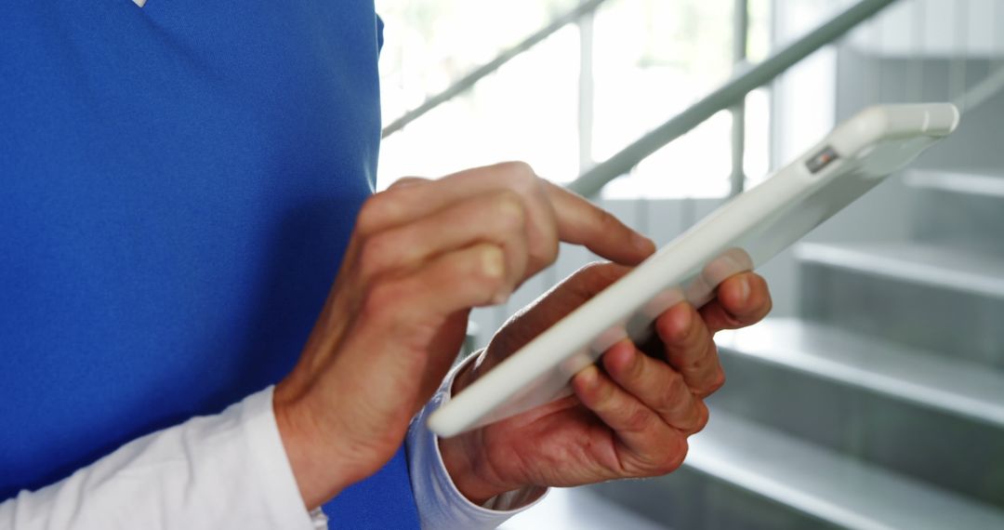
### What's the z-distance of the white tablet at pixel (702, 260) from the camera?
0.615 m.

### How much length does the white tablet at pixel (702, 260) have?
0.225 m.

